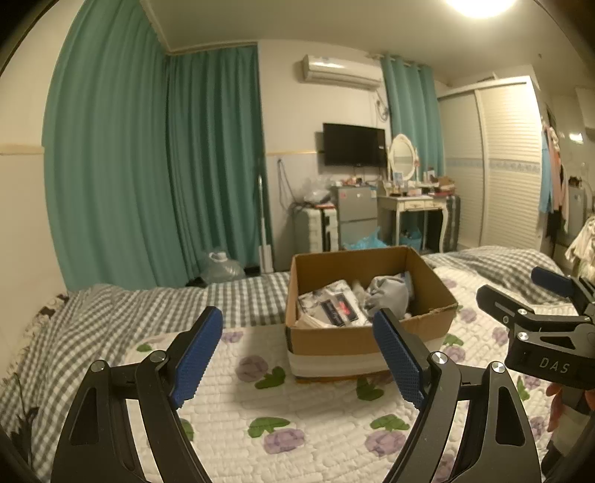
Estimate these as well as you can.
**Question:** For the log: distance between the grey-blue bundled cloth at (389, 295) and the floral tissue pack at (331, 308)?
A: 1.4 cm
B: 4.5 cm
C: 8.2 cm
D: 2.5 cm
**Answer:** C

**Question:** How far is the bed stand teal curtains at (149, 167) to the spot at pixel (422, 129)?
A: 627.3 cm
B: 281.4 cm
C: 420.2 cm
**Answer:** B

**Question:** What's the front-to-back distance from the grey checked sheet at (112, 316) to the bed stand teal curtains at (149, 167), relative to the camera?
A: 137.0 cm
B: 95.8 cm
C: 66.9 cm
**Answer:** B

